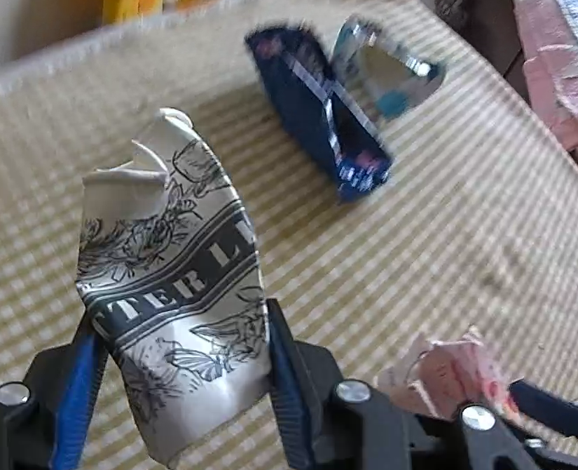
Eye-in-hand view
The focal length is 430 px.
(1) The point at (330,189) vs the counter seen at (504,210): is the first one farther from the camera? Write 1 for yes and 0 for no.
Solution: 0
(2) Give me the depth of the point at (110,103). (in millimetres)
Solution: 252 mm
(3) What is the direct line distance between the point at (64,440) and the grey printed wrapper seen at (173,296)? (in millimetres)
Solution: 45 mm
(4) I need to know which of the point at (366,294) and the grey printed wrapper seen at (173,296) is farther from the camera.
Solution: the point at (366,294)
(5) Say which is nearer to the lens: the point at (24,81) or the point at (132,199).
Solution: the point at (132,199)
